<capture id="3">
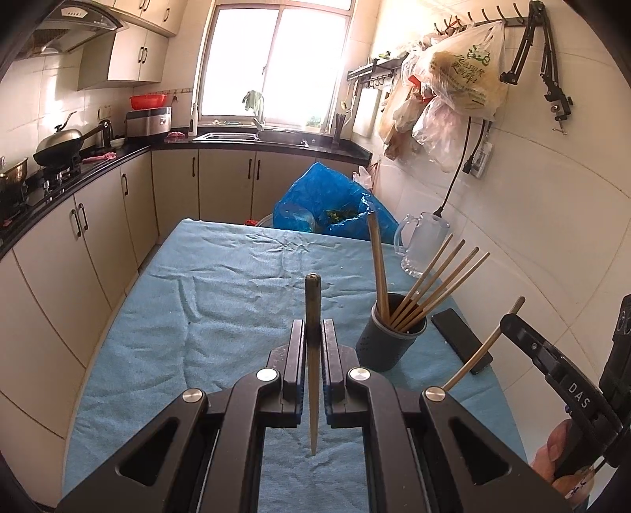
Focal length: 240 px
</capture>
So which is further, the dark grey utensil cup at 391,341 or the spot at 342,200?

Of the two, the dark grey utensil cup at 391,341 and the spot at 342,200, the farther is the spot at 342,200.

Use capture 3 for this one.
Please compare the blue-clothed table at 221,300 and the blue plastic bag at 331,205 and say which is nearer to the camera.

Between the blue-clothed table at 221,300 and the blue plastic bag at 331,205, the one that comes first in depth is the blue-clothed table.

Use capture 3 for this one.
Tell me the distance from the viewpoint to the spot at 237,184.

Along the camera's viewing axis, the spot at 237,184 is 142.9 centimetres out.

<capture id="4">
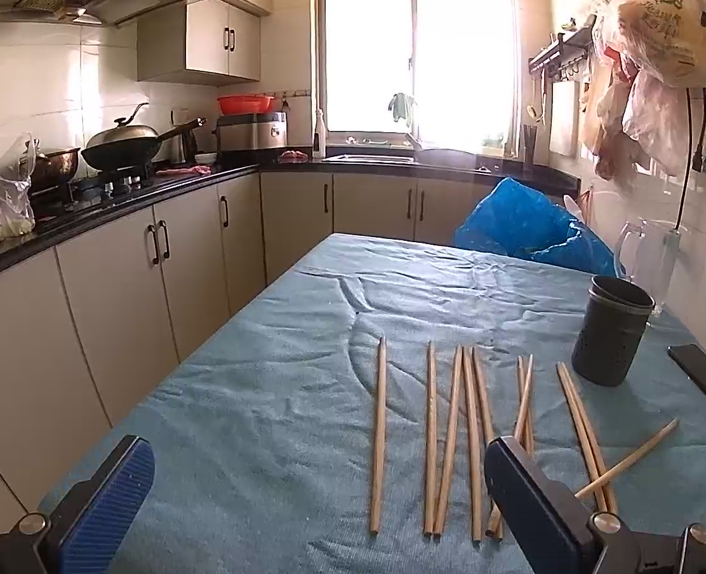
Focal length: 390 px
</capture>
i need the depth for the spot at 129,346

Seen from the camera, the spot at 129,346 lies at a depth of 102.8 centimetres.

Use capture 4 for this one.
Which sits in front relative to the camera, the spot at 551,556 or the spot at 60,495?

Comparing the spot at 551,556 with the spot at 60,495, the nearer to the camera is the spot at 551,556.

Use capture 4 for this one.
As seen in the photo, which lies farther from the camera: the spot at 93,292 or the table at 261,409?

Of the pair the spot at 93,292 and the table at 261,409, the one farther out is the spot at 93,292.

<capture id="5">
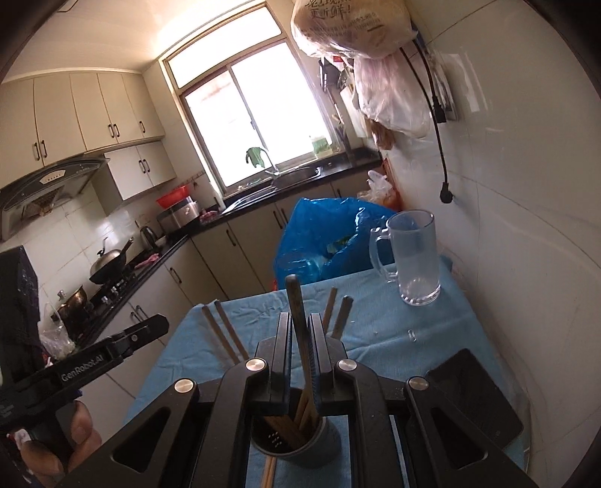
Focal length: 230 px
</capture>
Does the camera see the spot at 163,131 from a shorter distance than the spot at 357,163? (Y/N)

N

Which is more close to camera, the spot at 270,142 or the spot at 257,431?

Checking the spot at 270,142 against the spot at 257,431, the one with less depth is the spot at 257,431.

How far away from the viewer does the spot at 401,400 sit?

From where the picture was taken, the spot at 401,400 is about 6.1 centimetres away.

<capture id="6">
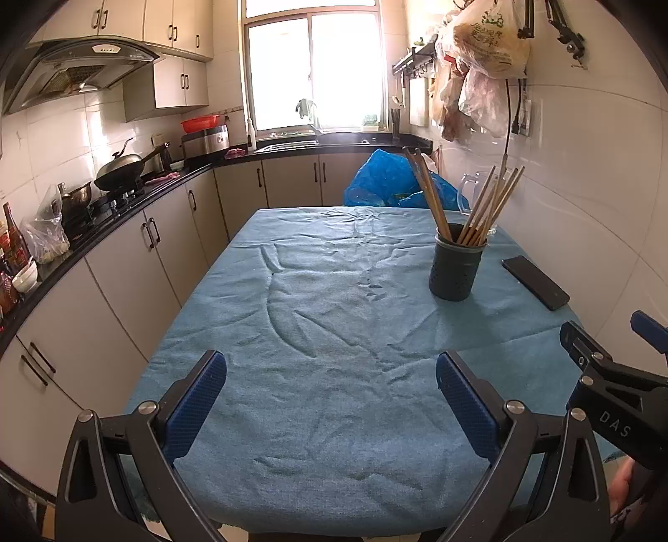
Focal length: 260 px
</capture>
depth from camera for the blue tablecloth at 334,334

The range from the camera to the blue tablecloth at 334,334 is 33.2 centimetres.

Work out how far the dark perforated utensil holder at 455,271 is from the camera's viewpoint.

The dark perforated utensil holder at 455,271 is at a depth of 34.4 centimetres.

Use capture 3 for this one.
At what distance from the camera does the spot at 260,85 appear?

The spot at 260,85 lies at roughly 156.1 centimetres from the camera.

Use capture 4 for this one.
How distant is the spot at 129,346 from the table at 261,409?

The table at 261,409 and the spot at 129,346 are 93.8 centimetres apart.

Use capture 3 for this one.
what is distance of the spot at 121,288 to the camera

The distance from the camera to the spot at 121,288 is 108.3 centimetres.

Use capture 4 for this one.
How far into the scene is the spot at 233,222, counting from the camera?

Seen from the camera, the spot at 233,222 lies at a depth of 158.3 centimetres.

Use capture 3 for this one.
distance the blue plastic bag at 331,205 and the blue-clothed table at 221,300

Measured in 3D, the distance from the blue plastic bag at 331,205 to the blue-clothed table at 221,300 is 61.8 centimetres.

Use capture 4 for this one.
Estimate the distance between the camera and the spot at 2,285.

From the lens, the spot at 2,285 is about 57.8 centimetres away.

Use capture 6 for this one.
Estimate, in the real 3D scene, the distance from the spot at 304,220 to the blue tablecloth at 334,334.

Measured in 3D, the distance from the spot at 304,220 to the blue tablecloth at 334,334 is 38.5 centimetres.

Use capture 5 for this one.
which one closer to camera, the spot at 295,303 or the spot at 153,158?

Between the spot at 295,303 and the spot at 153,158, the one closer to the camera is the spot at 295,303.

